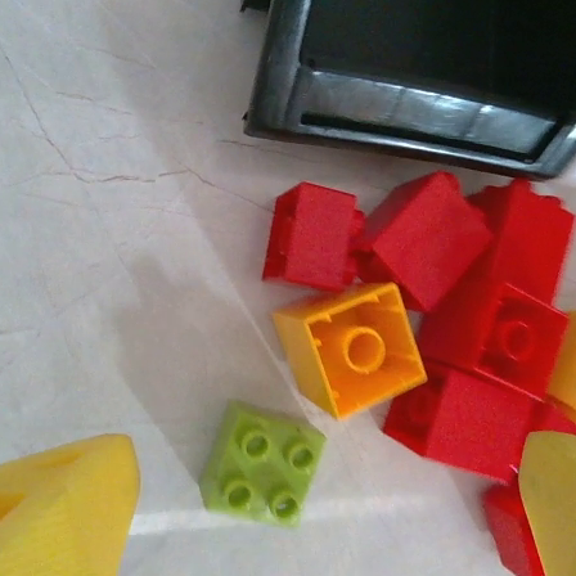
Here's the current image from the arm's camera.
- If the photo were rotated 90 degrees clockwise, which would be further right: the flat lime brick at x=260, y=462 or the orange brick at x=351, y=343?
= the orange brick
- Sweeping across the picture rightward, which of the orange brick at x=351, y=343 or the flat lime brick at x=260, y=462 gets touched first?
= the flat lime brick
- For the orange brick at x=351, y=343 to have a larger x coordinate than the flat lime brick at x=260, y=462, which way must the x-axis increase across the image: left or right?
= right
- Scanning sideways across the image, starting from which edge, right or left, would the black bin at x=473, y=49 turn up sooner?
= right
